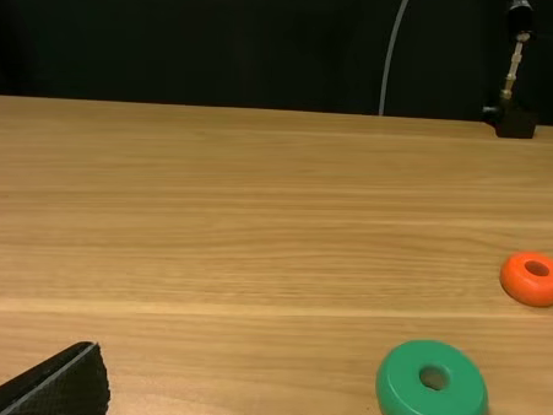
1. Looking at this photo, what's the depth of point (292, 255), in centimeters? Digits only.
36
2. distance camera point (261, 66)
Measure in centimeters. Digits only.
69
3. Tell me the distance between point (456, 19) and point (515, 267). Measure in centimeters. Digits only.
44
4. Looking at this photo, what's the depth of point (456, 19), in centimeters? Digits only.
63
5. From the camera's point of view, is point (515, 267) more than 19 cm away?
Yes.
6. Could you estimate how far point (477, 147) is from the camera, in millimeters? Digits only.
533
